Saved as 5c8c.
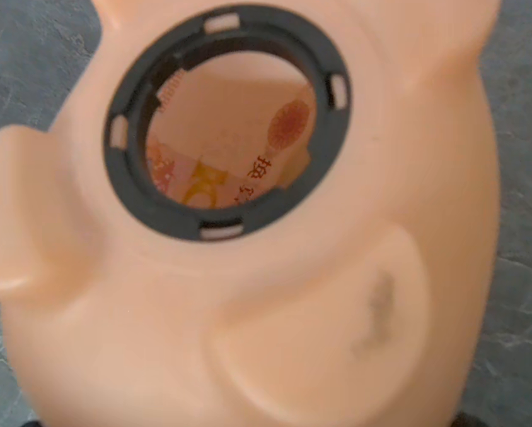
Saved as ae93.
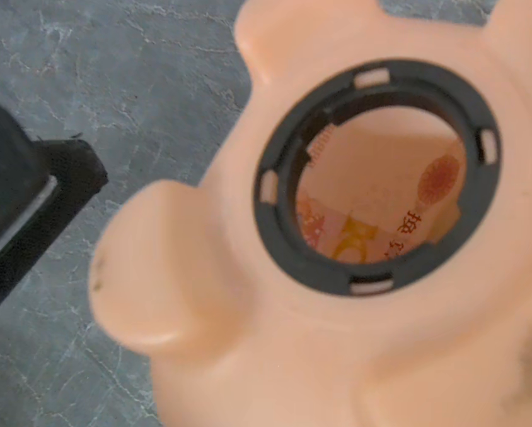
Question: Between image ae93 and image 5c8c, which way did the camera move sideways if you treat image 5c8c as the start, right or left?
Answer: left

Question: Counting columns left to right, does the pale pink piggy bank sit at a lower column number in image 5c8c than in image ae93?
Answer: yes

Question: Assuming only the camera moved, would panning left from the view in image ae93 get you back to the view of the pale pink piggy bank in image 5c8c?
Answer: no

